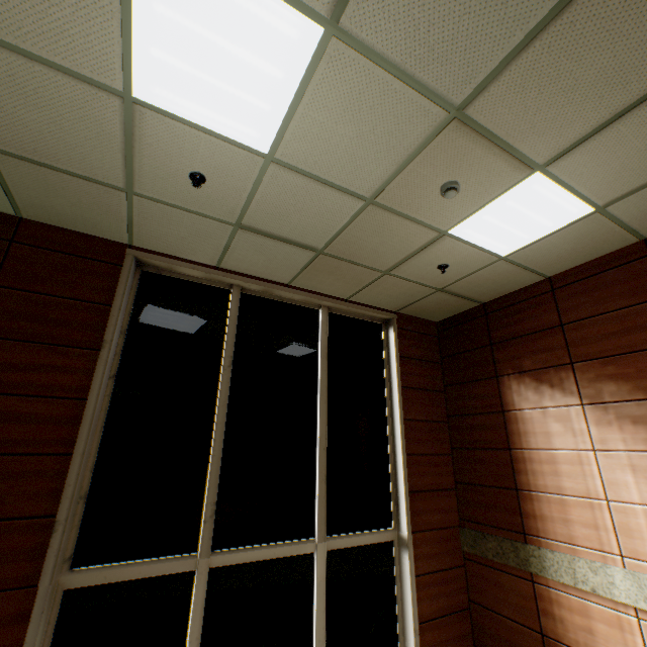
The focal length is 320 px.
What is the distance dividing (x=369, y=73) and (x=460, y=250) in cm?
234

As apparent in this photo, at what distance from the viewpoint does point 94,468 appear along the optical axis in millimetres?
3191

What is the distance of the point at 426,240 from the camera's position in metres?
3.64

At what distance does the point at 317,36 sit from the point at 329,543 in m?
4.90

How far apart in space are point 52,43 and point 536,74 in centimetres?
291

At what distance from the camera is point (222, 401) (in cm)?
391

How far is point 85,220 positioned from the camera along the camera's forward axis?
340 cm

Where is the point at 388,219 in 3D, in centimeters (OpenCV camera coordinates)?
(67, -106, 332)

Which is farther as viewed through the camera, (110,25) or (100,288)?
(100,288)

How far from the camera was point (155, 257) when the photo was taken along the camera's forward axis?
3895 millimetres

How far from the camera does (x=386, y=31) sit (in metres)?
1.82

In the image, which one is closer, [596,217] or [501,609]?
[596,217]

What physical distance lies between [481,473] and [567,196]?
12.5ft

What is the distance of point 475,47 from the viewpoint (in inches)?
73.9

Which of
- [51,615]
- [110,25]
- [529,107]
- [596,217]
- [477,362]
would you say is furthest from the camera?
[477,362]

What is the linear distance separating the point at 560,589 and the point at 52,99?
6596 millimetres

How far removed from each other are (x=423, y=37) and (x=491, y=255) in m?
2.66

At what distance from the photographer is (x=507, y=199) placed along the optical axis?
9.94 ft

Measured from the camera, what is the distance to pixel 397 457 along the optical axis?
4812mm

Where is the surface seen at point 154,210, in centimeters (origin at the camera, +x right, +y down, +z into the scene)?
(-170, -113, 324)

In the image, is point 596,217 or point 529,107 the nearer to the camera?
point 529,107

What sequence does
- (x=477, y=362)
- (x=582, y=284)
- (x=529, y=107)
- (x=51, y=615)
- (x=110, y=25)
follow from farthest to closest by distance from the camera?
1. (x=477, y=362)
2. (x=582, y=284)
3. (x=51, y=615)
4. (x=529, y=107)
5. (x=110, y=25)

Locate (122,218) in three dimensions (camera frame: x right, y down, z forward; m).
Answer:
(-2.09, -1.09, 3.37)
